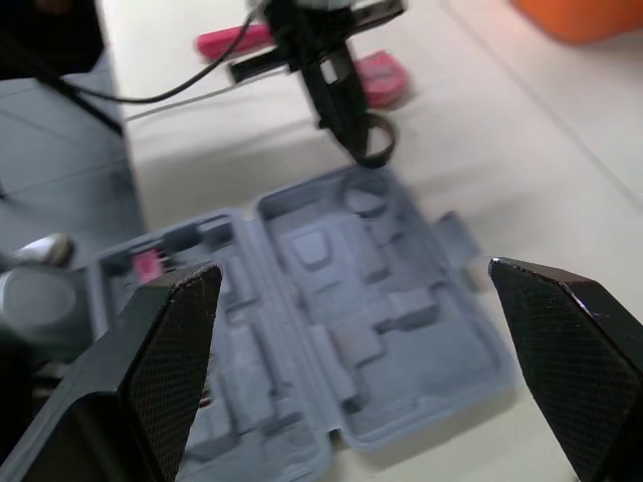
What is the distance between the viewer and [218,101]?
40.8 centimetres

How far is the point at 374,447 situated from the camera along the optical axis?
23.0cm

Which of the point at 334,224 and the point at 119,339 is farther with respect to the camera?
the point at 334,224

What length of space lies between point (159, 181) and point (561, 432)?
0.358 meters

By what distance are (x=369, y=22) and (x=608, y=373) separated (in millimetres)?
256

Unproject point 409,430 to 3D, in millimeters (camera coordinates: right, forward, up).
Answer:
(52, 235, -113)

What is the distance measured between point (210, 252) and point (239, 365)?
0.097 m

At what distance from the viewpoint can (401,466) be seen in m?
0.240

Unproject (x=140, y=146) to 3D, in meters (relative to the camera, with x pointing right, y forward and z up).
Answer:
(-0.178, 0.382, 0.094)

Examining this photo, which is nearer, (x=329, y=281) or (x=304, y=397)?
(x=304, y=397)

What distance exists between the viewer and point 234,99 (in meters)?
0.408

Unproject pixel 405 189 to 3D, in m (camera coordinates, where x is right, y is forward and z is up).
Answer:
(0.067, 0.323, 0.043)

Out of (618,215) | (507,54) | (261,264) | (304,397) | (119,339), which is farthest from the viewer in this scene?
(507,54)

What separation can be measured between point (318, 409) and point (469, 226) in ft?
0.626

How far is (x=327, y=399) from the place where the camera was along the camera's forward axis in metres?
0.242

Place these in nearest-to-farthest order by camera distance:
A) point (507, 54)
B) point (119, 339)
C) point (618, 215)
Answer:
1. point (119, 339)
2. point (618, 215)
3. point (507, 54)

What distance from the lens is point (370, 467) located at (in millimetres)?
241

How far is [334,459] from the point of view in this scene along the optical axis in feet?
0.799

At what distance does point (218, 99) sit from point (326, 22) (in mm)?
197

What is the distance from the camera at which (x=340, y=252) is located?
30.8cm

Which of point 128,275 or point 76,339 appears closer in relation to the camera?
point 128,275

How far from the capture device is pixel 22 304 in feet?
1.117

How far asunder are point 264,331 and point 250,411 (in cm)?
5.1
